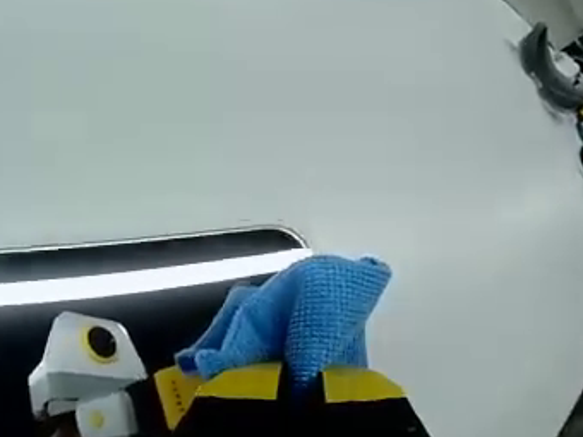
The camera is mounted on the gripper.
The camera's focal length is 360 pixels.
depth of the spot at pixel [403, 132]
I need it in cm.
approx. 23.5 cm

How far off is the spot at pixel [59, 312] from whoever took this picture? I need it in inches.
approx. 4.0 in

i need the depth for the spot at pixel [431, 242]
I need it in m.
approx. 0.210 m

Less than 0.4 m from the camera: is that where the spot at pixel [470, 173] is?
yes

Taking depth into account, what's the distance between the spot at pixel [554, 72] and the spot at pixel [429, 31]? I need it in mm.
approx. 400 mm

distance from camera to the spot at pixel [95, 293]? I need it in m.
approx. 0.110 m

